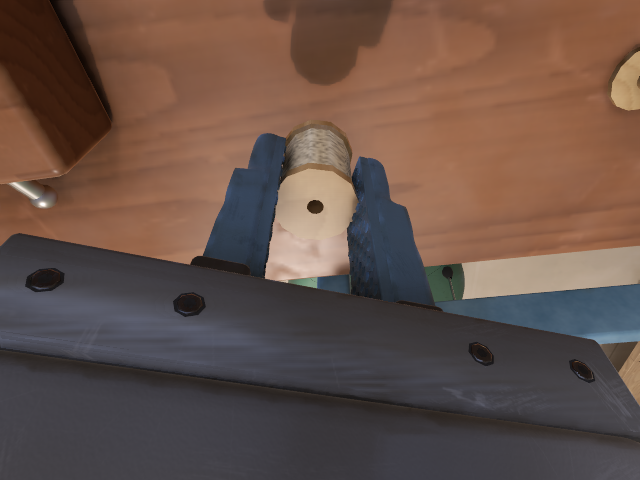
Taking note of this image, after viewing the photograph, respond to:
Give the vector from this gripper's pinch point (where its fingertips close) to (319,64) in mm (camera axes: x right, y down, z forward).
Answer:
(1, -51, 21)

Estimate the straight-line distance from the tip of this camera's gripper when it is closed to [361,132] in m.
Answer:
0.054

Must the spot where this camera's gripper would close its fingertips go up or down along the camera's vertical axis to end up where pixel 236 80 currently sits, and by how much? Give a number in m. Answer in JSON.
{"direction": "up", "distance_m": 0.046}

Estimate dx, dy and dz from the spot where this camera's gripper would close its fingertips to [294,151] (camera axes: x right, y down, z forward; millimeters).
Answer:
(-8, -4, -10)

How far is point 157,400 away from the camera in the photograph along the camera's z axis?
4.7 cm

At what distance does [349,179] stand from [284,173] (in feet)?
0.079

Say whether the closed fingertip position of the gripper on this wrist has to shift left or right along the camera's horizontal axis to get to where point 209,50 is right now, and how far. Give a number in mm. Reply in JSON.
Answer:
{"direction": "left", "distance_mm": 48}

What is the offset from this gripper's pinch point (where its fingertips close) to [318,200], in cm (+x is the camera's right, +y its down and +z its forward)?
(0.1, 1.4, -1.1)

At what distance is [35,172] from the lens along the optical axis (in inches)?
5.94

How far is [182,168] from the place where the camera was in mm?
205

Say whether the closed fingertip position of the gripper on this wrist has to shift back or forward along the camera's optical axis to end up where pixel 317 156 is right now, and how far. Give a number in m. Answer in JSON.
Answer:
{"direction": "back", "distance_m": 0.018}

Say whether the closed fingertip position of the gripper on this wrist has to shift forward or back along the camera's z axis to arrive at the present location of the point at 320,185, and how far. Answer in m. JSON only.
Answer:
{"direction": "back", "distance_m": 0.024}

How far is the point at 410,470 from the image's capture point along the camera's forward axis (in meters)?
0.048

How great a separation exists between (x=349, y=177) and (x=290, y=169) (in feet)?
0.067

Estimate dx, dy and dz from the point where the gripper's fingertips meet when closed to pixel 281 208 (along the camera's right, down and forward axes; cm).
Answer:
(-1.2, 1.7, -1.8)

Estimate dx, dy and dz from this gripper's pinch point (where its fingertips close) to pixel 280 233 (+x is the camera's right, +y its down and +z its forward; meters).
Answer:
(-0.023, 0.024, 0.084)

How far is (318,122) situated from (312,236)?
4.7cm

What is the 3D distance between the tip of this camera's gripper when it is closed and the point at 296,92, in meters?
0.052

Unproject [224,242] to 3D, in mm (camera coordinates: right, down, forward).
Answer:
(-23, 1, 90)

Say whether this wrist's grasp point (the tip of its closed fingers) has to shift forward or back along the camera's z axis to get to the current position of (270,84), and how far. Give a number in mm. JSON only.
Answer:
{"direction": "forward", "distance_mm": 27}
